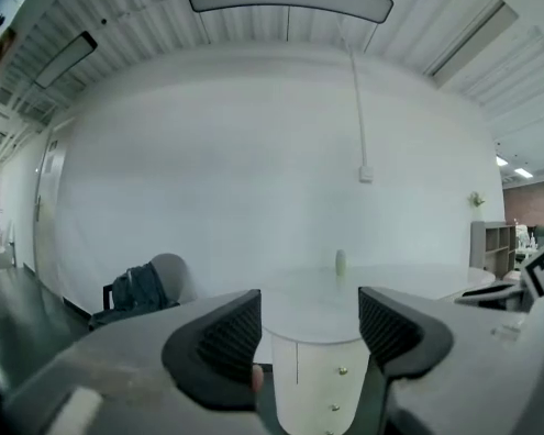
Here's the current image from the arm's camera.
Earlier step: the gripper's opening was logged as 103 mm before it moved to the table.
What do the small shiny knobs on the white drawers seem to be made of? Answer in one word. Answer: Metal
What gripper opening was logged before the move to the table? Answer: The logged gripper opening was 103 mm.
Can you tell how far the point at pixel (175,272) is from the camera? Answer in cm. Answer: 93.6
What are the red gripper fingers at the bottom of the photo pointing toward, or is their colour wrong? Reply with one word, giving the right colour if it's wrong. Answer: Black
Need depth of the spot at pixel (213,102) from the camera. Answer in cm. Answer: 100.1
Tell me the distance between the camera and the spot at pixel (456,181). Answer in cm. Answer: 82.3
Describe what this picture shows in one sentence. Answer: A gripper with two black ribbed fingers is held in front of a white table and a white drawer unit, in a room with a plain white wall and a ribbed white ceiling.
